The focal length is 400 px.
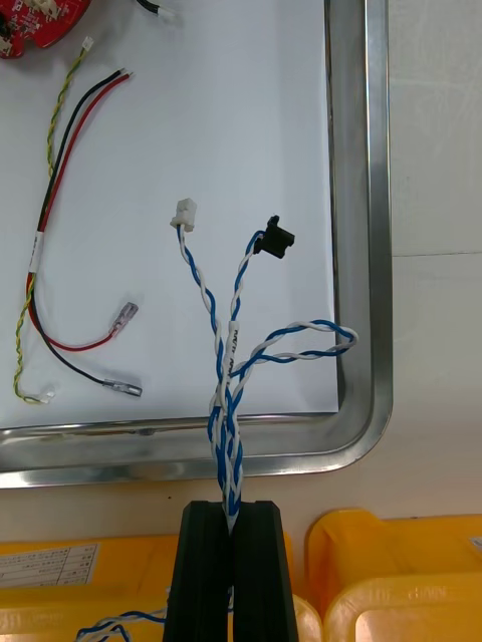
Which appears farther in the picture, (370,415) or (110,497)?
(110,497)

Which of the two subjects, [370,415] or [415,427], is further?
[415,427]

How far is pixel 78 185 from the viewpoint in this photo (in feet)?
0.726

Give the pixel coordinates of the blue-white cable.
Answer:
(220, 359)

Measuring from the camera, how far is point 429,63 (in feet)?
0.713

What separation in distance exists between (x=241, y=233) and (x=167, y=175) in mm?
53

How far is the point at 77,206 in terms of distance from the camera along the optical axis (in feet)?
0.730

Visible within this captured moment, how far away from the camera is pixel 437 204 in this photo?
22.7cm

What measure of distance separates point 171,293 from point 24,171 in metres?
0.107

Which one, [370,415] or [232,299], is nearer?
[370,415]

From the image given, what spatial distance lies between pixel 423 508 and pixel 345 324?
0.434ft

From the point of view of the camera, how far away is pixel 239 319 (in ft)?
0.757

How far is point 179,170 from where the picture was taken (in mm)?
221

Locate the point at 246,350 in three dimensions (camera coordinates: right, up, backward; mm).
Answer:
(8, -17, -233)

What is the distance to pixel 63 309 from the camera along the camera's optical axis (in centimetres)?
22.9

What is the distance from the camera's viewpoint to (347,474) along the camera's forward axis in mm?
246

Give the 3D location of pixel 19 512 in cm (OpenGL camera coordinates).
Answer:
(-13.4, -12.1, -24.7)

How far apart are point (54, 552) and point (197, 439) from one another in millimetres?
113
